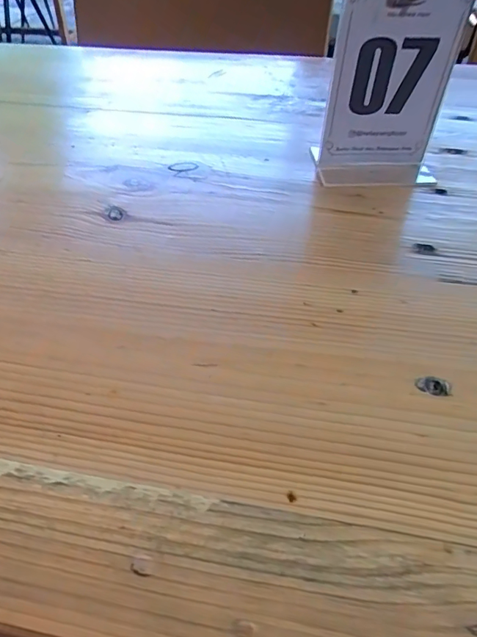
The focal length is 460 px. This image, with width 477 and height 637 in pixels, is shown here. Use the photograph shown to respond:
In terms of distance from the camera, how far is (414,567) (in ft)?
0.512

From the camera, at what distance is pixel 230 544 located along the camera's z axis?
0.159 meters

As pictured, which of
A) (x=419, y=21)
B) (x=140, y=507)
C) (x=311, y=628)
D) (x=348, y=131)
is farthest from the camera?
(x=348, y=131)

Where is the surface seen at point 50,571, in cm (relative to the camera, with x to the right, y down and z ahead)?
(-6.1, 8.2, 15.0)

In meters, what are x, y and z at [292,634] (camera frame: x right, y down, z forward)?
(0.016, 0.093, 0.141)

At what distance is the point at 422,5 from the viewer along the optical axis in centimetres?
28.2

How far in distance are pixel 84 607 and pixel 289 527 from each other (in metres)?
0.070

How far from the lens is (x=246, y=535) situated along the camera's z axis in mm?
161

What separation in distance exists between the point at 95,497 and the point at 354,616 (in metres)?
0.093

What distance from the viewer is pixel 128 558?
0.505 ft

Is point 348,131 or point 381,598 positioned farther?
point 348,131

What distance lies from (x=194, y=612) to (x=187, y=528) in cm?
2.5

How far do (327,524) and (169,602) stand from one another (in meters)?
0.058

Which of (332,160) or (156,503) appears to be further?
(332,160)

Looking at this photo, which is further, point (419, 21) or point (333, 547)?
point (419, 21)

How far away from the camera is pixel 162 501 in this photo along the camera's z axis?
0.169 m

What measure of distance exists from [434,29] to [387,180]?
0.095 metres

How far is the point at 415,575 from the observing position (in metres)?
0.154

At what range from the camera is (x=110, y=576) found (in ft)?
0.492

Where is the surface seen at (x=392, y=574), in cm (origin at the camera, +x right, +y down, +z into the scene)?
(4.9, 8.2, 15.4)

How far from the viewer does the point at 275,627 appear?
0.468 feet

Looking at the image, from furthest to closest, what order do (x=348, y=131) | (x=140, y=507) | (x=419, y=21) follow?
1. (x=348, y=131)
2. (x=419, y=21)
3. (x=140, y=507)
